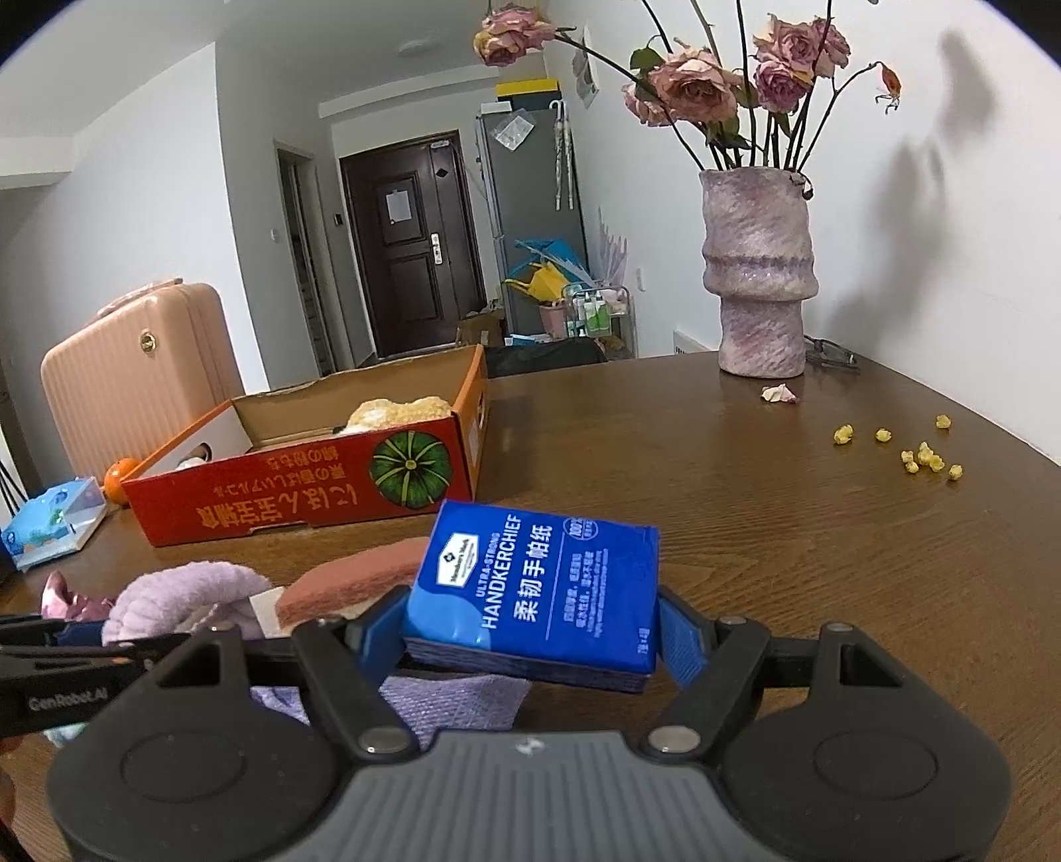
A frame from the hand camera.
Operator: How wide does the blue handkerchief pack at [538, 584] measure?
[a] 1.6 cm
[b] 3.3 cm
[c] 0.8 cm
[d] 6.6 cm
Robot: [d] 6.6 cm
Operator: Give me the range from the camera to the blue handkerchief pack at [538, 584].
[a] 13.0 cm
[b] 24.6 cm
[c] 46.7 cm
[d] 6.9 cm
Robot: [a] 13.0 cm
